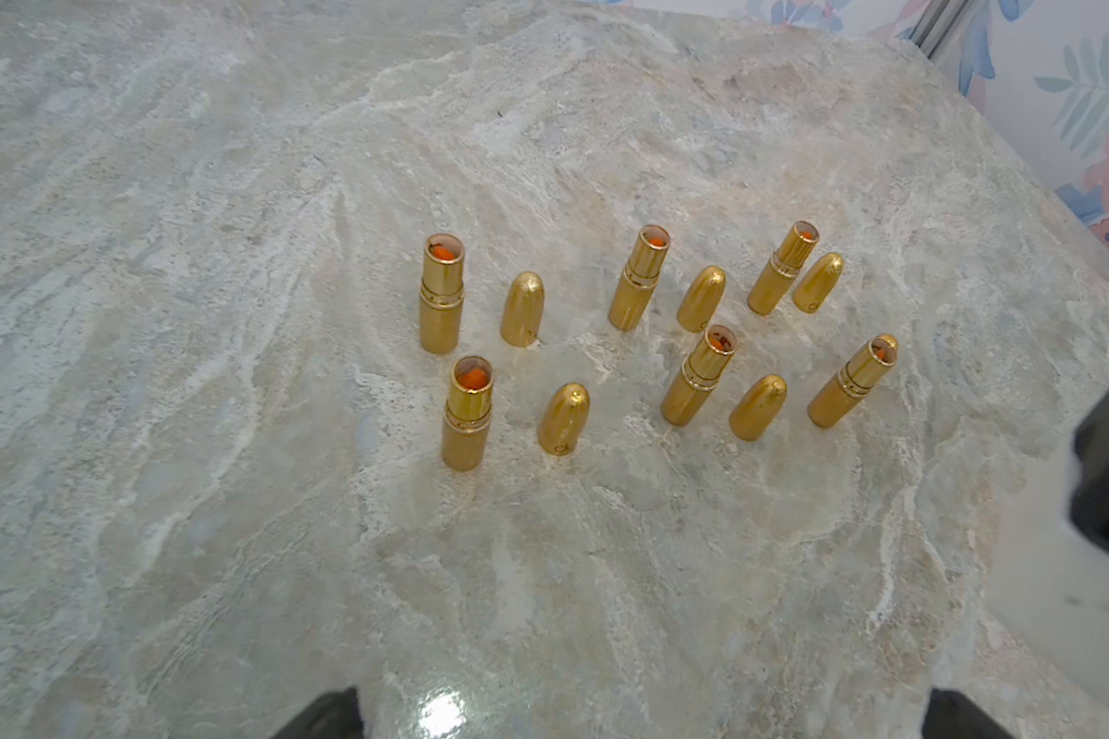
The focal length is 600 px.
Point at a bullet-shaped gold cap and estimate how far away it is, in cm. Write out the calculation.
Pixel: (700, 302)
Opposite edges: (685, 329), (720, 267)
Size in the image = √((720 - 685)² + (329 - 267)²) = 71 px
Physical size ≈ 4.0 cm
Depth = focal length · physical size / size in the image = 600 · 4.0 / 71 = 33.8 cm
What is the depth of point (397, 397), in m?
0.27
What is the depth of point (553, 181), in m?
0.39
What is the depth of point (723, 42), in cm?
57.0
